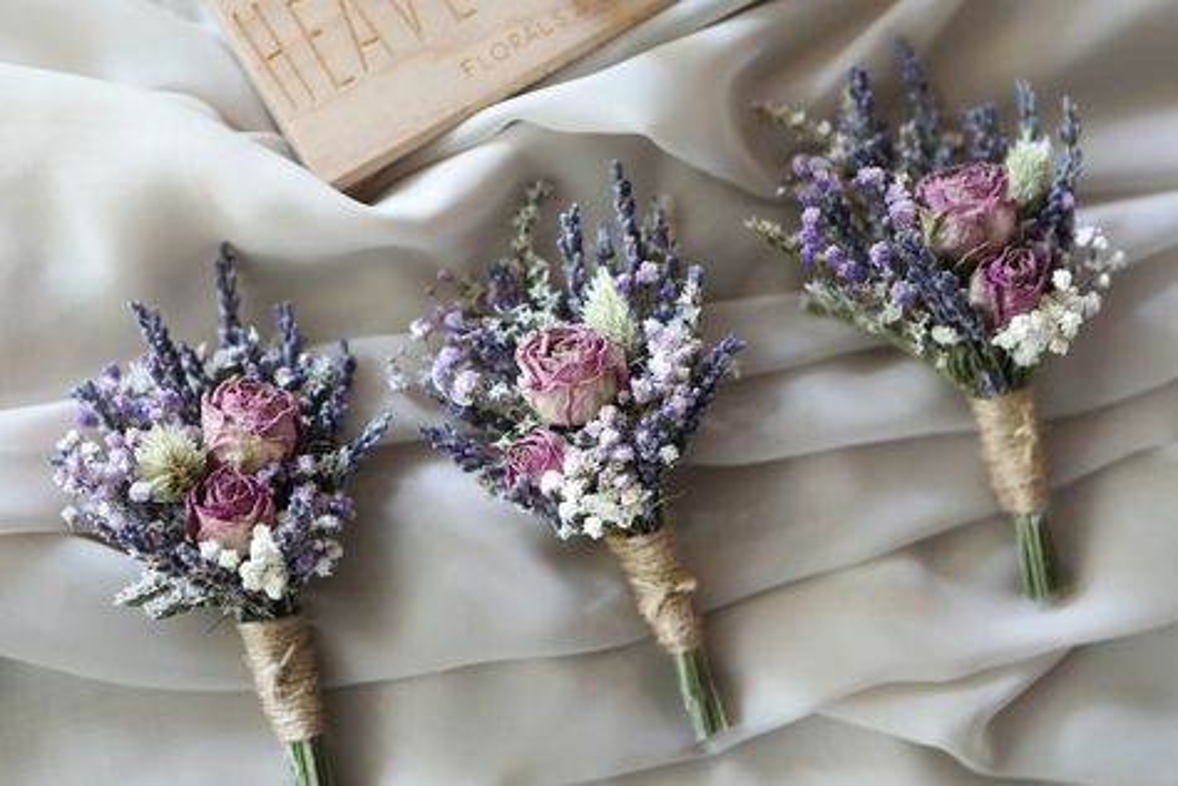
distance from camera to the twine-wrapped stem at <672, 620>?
21.2 inches from the camera.
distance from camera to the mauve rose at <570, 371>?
20.1 inches from the camera.
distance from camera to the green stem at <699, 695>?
21.4 inches from the camera.
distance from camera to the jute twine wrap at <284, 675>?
20.7 inches from the camera.
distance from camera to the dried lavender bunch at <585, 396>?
20.3 inches from the camera.
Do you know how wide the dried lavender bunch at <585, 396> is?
3.2 inches or so.
